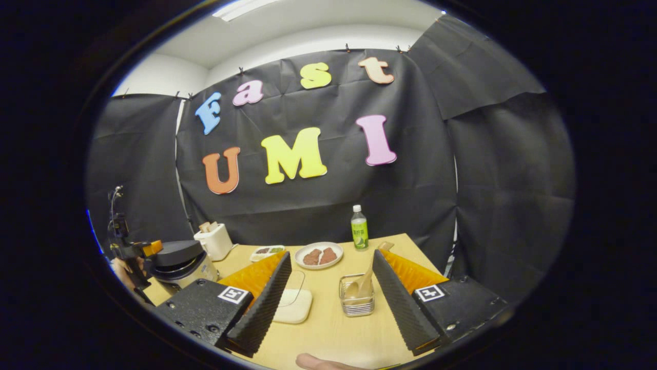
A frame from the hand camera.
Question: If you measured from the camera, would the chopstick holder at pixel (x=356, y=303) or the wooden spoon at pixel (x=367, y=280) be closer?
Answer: chopstick holder

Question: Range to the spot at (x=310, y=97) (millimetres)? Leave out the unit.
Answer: 848

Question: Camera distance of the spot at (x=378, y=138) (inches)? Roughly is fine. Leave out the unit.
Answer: 32

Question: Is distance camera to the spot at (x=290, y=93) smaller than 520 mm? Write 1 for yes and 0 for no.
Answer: 0

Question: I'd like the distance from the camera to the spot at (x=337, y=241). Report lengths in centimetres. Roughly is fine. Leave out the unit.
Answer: 88

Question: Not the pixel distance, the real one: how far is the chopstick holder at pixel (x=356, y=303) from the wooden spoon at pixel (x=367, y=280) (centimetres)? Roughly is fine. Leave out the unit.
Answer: 7

